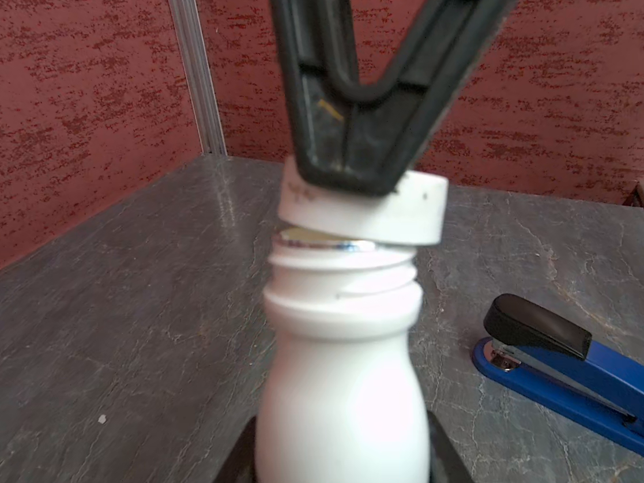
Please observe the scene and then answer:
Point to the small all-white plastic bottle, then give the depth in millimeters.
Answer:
(342,410), 66 millimeters

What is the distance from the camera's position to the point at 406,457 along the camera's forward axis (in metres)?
0.07

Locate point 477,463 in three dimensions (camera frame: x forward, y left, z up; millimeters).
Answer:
(255, -100, -132)

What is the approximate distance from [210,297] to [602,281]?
394mm

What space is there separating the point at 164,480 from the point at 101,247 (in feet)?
1.07

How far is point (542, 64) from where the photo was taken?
49.8 cm

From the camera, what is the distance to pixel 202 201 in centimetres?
58.7

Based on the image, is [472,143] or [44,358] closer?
[44,358]

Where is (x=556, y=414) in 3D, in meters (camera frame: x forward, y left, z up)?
(0.275, -0.166, -0.113)

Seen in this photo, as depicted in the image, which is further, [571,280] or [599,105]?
[599,105]

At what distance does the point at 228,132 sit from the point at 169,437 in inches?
23.74

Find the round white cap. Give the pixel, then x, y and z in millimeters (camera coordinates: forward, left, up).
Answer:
[365,217], at (62, -7, 4)

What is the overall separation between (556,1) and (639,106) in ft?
0.55

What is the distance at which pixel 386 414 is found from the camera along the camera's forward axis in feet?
0.22

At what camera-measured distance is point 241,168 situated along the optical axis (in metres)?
0.68

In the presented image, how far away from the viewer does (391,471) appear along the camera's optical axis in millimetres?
67

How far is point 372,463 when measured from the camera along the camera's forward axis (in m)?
0.07

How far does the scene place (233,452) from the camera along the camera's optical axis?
0.08m

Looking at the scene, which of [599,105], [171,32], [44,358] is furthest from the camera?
[171,32]
